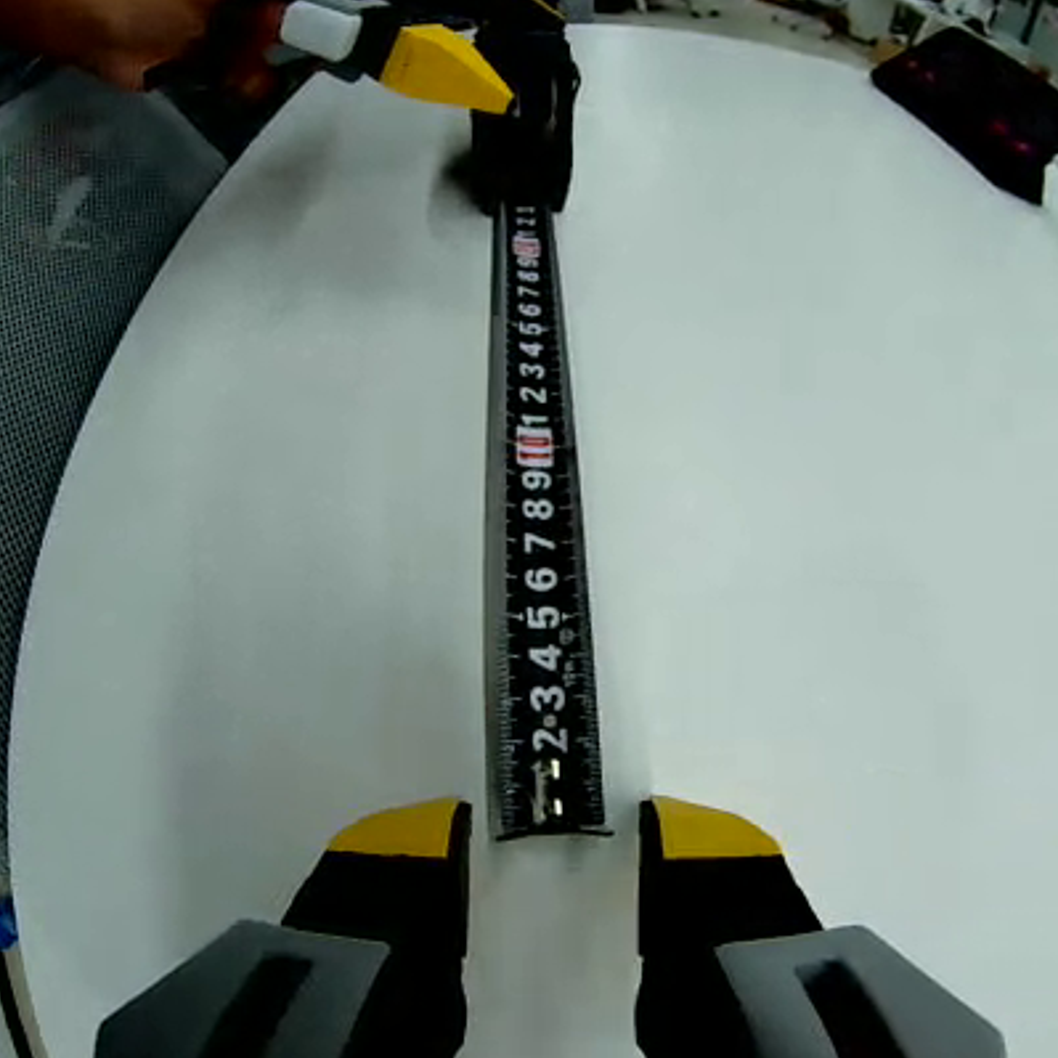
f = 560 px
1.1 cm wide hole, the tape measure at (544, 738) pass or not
no

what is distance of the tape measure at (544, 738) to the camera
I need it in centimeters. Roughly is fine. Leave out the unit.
12

